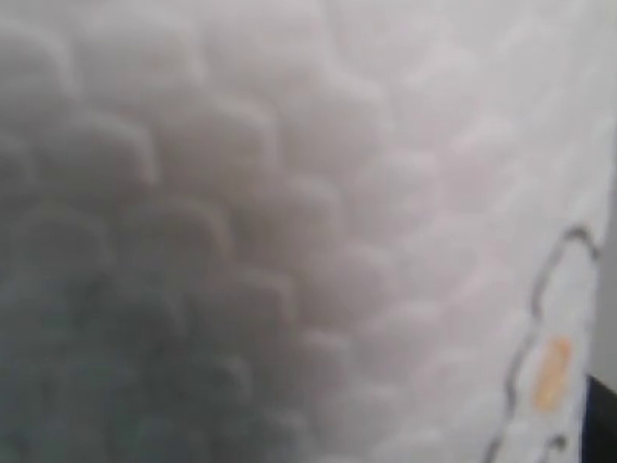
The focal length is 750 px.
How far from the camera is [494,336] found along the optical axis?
0.06 metres

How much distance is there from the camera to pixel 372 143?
51 mm

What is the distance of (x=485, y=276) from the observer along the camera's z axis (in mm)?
60

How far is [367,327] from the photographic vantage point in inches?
2.23

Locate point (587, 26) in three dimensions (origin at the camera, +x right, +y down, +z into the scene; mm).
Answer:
(21, -15, 58)

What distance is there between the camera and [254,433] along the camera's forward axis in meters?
0.06

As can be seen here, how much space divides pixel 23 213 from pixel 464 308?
0.110 ft

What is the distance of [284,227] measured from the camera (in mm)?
52

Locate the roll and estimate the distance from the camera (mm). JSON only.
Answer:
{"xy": [232, 187], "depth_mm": 50}

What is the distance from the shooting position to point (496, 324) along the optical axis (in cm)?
6.2

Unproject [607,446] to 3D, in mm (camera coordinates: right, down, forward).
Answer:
(29, 21, 78)

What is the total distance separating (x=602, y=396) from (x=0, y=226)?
0.06 m

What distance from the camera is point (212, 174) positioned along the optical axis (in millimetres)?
50

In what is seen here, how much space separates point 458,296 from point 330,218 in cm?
1.3
